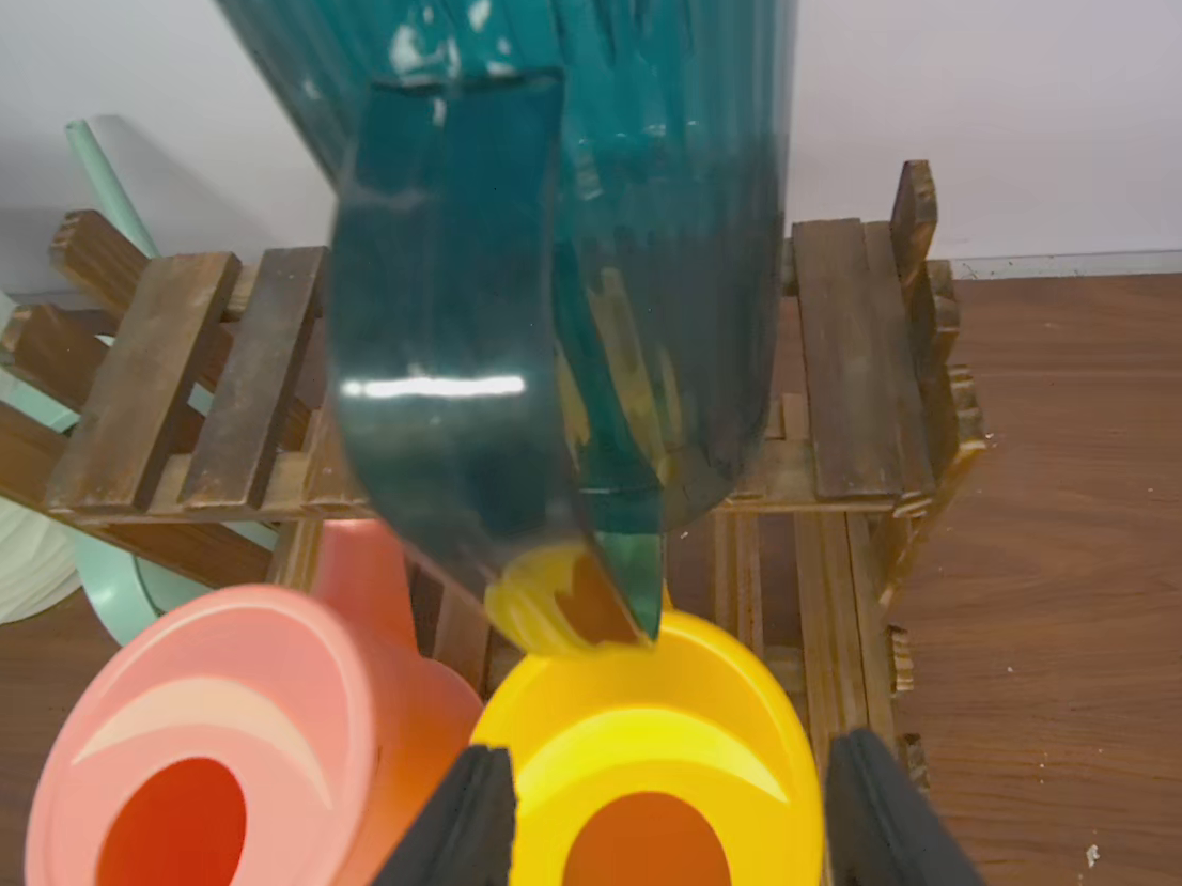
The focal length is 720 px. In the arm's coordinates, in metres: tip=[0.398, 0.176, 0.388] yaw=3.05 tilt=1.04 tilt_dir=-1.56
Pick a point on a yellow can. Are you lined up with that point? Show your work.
Yellow can: at (666, 785)
Spot straight below the gripper: (718, 817)
Gap right in the image ~ -0.013 m
Gap up in the image ~ 0.007 m
Image right, in the arm's axes = (cos(yaw), sin(yaw)) = (cos(3.05), sin(3.05)) = (-0.996, 0.091)
Image up, in the arm's axes = (-sin(yaw), cos(yaw)) = (-0.091, -0.996)
Move = gap right * image right + gap up * image up = -0.013 * (-0.996, 0.091) + 0.007 * (-0.091, -0.996) = (0.012, -0.008) m
New position = tip + move = (0.398, 0.176) + (0.012, -0.008) = (0.410, 0.168) m
Length of the move = sqrt(0.012**2 + (-0.008)**2) = 0.014 m
Lined up (within 0.02 m)? 0.014 < 0.02, so yes
